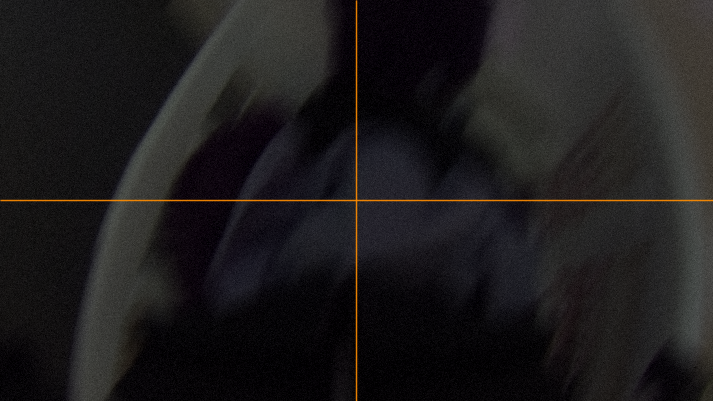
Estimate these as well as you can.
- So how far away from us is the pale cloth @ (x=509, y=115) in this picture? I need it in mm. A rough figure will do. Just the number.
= 281
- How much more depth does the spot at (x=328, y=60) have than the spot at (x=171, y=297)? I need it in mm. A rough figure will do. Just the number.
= 62
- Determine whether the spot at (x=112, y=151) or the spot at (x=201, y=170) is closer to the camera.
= spot at (x=201, y=170)
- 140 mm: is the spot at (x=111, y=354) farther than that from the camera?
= yes
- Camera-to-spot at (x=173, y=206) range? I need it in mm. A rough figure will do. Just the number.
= 227
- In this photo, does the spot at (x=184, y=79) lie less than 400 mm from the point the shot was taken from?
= yes
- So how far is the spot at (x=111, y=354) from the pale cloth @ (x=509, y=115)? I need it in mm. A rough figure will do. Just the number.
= 462
